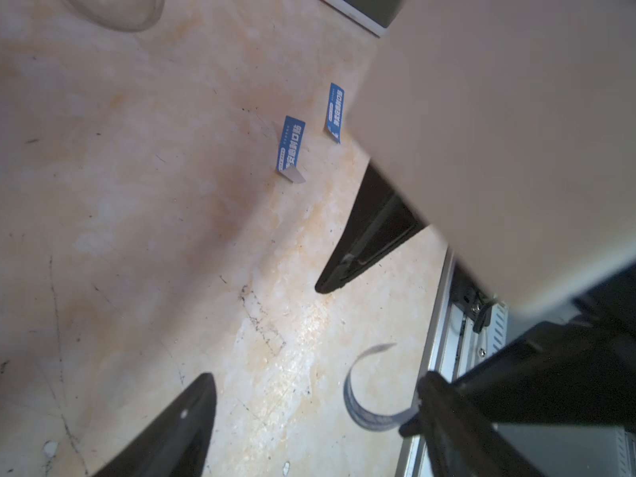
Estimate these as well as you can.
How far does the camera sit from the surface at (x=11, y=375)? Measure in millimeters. 144 millimeters
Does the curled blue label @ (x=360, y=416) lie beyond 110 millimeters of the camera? yes
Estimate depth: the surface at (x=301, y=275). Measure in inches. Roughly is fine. 10 inches
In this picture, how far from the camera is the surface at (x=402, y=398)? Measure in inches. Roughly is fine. 10 inches
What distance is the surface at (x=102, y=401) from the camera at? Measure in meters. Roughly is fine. 0.16 meters
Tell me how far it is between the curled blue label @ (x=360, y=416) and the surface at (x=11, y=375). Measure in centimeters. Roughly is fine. 23 centimeters
